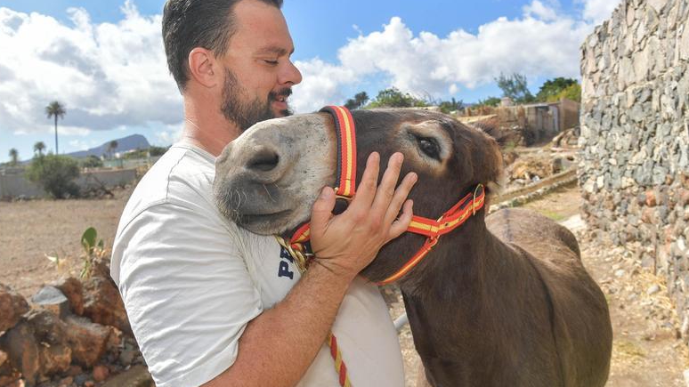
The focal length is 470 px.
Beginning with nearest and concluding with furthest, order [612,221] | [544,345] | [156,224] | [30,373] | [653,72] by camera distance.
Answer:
[156,224] < [544,345] < [30,373] < [653,72] < [612,221]

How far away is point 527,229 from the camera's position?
397 cm

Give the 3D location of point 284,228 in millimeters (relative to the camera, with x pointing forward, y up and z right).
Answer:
(1488, -110, -191)

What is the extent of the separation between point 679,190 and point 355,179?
524 cm

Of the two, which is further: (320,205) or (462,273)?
(462,273)

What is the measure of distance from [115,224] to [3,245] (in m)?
4.05

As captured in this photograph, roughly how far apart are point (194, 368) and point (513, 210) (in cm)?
384

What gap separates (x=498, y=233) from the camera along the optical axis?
3774mm

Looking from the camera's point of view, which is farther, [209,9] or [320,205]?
[209,9]

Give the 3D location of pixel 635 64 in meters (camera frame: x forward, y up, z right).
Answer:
(6.66, 1.87, 4.20)

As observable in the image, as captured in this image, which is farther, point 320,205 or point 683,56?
point 683,56

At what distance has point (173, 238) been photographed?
1344 millimetres

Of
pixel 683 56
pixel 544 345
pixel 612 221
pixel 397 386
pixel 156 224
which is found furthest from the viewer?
pixel 612 221

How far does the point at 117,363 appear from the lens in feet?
15.1

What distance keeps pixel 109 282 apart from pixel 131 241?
4240 millimetres

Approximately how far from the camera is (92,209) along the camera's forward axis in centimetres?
2648

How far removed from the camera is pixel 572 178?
549 inches

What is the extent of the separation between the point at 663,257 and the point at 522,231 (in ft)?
10.4

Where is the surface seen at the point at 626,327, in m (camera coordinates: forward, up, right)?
(5.41, -1.56, 3.28)

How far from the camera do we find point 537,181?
14582 millimetres

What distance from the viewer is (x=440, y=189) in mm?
1762

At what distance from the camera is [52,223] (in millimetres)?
20908

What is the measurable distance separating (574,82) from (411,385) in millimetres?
49458
